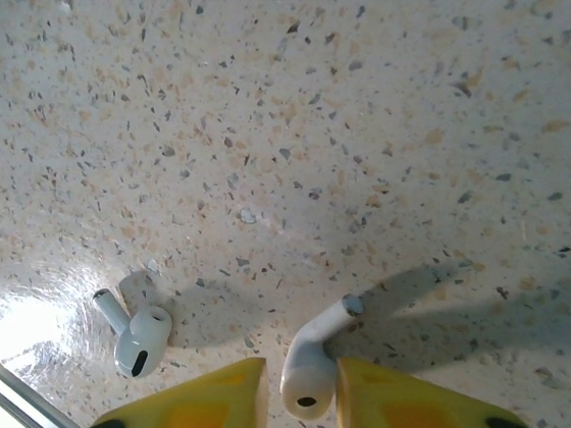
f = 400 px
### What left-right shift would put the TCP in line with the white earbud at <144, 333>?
4.8 centimeters left.

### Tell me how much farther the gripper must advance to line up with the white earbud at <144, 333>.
2.8 centimeters along the approach axis.

